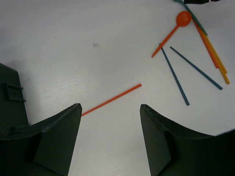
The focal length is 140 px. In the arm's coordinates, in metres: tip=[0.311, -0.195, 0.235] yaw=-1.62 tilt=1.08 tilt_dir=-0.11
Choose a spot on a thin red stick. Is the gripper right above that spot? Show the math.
Thin red stick: at (111, 99)
Spot straight below the gripper: (104, 113)
Error right in the image ~ 0.019 m
Error up in the image ~ 0.035 m
Image right, in the arm's axes = (cos(yaw), sin(yaw)) = (cos(-1.62), sin(-1.62)) = (-0.049, -0.999)
Image up, in the arm's axes = (-sin(yaw), cos(yaw)) = (0.999, -0.049)
Move = error right * image right + error up * image up = 0.019 * (-0.049, -0.999) + 0.035 * (0.999, -0.049) = (0.034, -0.021) m
New position = tip + move = (0.311, -0.195) + (0.034, -0.021) = (0.345, -0.216) m
Distance to move = sqrt(0.034**2 + (-0.021)**2) = 0.040 m
Lined up (within 0.02 m)? 0.040 >= 0.02, so no
